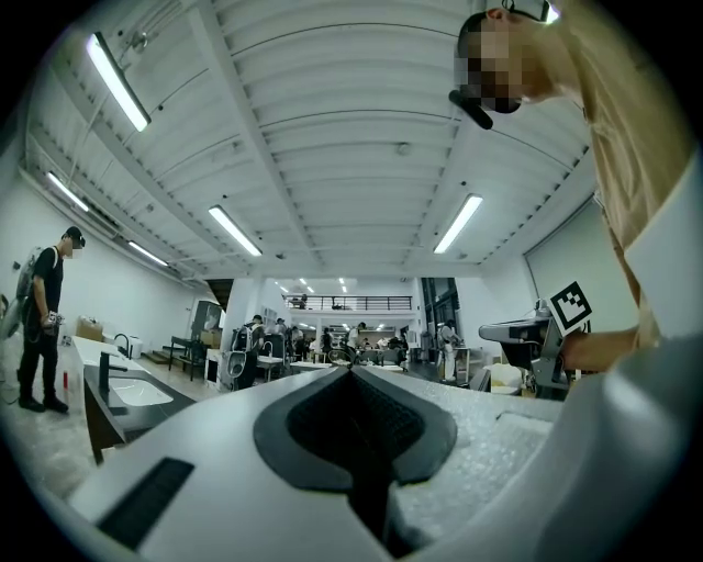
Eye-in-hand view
The point at 221,163 lies at roughly 1.4 m from the camera.
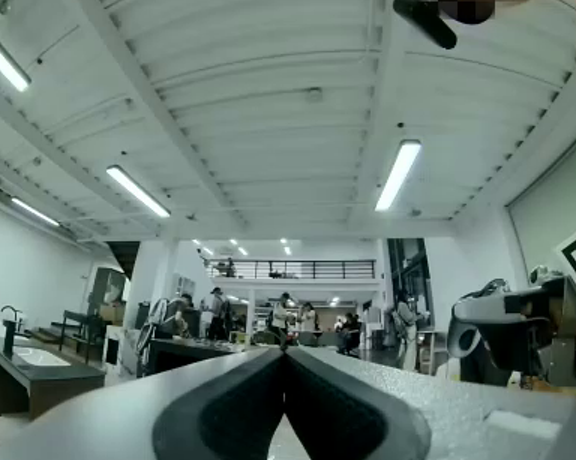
The point at 447,234 lies at roughly 3.8 m from the camera.
